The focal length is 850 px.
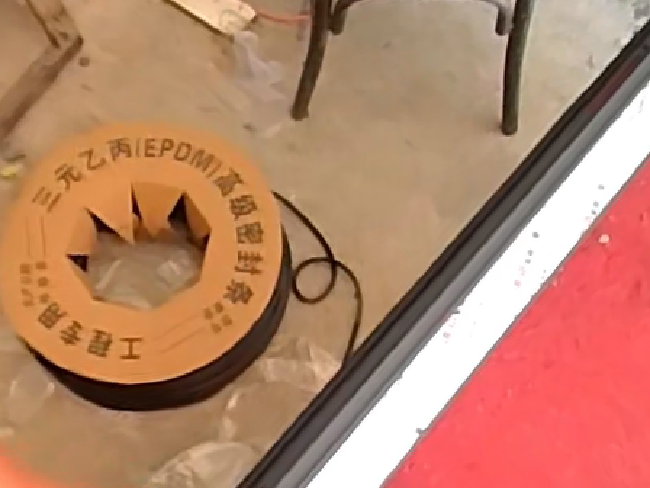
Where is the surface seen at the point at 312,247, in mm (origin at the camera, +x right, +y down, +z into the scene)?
(-22, 6, 1508)

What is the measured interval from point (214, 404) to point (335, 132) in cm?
55.4

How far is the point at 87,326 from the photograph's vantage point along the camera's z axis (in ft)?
4.284

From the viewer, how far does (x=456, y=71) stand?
1641 mm

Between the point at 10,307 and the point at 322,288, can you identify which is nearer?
the point at 10,307

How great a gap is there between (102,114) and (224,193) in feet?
1.192

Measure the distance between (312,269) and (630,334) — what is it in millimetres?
914

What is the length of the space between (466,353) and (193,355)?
83.6 centimetres

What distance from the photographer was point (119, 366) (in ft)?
4.284

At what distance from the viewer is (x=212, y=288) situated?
4.432ft

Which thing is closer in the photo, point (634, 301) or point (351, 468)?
point (351, 468)

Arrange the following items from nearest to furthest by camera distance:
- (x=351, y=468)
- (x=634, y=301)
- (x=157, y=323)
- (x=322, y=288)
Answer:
(x=351, y=468), (x=634, y=301), (x=157, y=323), (x=322, y=288)

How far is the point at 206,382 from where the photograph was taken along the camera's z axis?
4.601ft

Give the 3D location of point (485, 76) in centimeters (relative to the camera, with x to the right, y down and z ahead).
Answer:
(30.2, -31.6, 162.4)

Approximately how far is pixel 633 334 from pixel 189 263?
975 mm

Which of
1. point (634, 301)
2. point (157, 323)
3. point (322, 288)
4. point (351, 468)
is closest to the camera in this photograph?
point (351, 468)

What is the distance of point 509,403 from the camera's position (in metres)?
0.590

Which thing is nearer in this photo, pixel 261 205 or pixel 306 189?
pixel 261 205

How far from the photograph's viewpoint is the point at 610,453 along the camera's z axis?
57.7 cm

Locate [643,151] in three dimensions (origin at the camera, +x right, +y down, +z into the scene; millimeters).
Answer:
(222, -64, 604)

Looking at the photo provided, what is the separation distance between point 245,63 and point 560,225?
1.158m

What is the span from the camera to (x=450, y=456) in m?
0.569

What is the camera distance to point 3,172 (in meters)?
1.562
